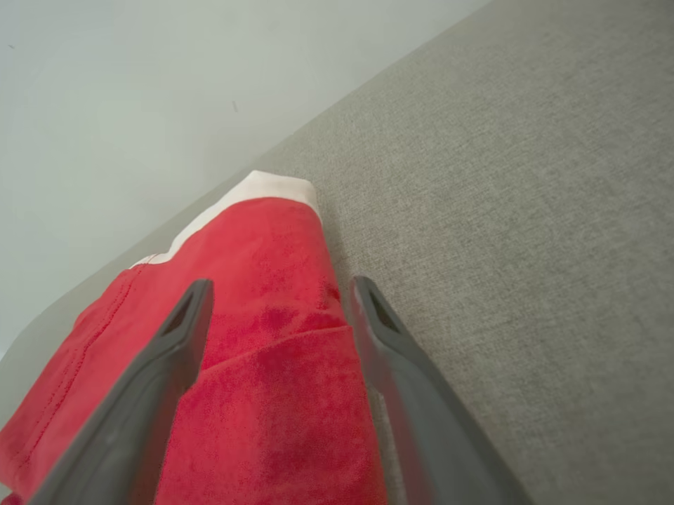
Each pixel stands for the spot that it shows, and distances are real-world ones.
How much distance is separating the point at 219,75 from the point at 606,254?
471mm

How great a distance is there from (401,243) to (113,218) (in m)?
0.64

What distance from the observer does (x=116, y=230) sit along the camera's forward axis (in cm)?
62.9

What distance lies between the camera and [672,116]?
0.14 meters

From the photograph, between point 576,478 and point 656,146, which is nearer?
point 576,478

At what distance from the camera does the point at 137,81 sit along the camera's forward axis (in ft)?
1.42

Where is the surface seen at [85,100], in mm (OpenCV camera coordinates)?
(-355, -216, 439)

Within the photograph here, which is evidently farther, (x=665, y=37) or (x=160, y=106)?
(x=160, y=106)

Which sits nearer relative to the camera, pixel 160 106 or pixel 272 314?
pixel 272 314

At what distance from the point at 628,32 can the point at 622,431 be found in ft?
0.60

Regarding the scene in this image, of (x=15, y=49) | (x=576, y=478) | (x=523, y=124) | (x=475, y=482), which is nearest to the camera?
(x=475, y=482)

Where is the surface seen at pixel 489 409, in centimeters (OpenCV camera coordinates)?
(4.7, 4.9, 11.3)

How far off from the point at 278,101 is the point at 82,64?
0.26 metres

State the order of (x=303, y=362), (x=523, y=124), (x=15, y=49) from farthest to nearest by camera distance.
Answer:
(x=15, y=49), (x=523, y=124), (x=303, y=362)

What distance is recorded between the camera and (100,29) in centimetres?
38.0

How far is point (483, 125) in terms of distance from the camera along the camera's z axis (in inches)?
7.15

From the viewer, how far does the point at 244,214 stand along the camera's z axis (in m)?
0.19

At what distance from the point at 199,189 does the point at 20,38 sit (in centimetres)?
30.8

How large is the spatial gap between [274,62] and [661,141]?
1.388 feet

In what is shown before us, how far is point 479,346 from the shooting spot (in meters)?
0.12

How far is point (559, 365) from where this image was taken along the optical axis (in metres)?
0.11

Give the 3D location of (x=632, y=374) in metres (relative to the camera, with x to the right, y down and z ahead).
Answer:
(0.083, 0.034, 0.104)

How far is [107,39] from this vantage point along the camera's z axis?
15.35 inches
